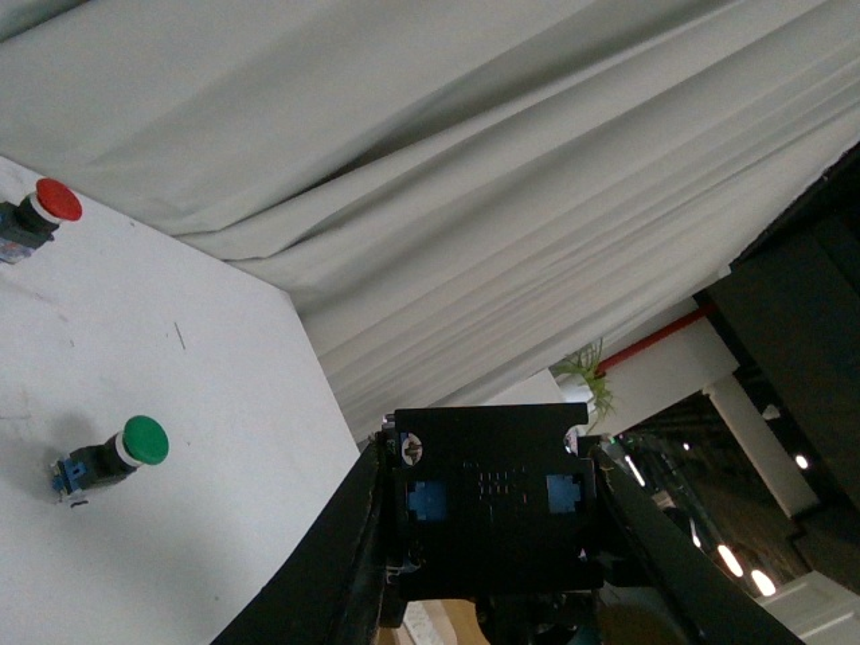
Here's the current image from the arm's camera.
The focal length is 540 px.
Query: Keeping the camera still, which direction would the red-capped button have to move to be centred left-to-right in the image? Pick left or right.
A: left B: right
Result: B
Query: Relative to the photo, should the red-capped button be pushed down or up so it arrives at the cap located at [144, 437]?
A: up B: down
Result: B
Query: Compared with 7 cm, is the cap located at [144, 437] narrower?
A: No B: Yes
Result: B
